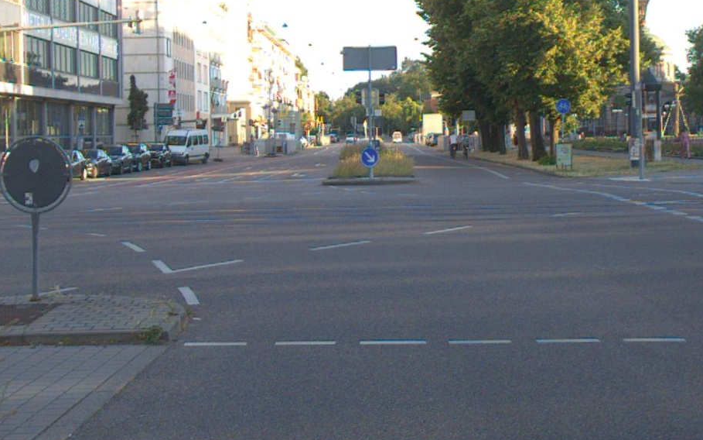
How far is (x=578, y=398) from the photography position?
7708mm

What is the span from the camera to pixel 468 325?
1070 cm

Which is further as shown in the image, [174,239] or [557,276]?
[174,239]

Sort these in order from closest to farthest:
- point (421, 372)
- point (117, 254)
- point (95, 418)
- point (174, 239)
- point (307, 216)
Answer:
1. point (95, 418)
2. point (421, 372)
3. point (117, 254)
4. point (174, 239)
5. point (307, 216)

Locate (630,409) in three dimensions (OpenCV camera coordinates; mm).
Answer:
(1658, 1068, 7428)

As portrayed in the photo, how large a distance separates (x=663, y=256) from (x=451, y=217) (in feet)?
24.0

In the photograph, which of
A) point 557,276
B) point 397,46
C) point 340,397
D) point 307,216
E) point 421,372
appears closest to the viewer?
point 340,397

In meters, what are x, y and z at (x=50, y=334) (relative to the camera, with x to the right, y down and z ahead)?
(-2.35, 0.84, 9.96)

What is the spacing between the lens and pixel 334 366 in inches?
352

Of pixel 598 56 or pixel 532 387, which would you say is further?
pixel 598 56

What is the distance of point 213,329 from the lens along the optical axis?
419 inches

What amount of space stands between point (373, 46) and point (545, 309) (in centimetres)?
3497

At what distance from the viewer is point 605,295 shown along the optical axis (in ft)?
41.5

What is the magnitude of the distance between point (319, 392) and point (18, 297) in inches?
214

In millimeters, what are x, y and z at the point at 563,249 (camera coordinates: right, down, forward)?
(2908, 388, 17053)

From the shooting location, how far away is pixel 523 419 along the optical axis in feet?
23.6

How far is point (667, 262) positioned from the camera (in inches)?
607

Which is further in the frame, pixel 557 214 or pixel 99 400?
pixel 557 214

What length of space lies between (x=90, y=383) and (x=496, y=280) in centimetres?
653

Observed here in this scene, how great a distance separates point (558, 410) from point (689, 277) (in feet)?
23.6

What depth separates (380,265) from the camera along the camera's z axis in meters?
15.5

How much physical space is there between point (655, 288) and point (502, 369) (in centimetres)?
501

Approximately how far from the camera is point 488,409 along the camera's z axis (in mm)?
7521
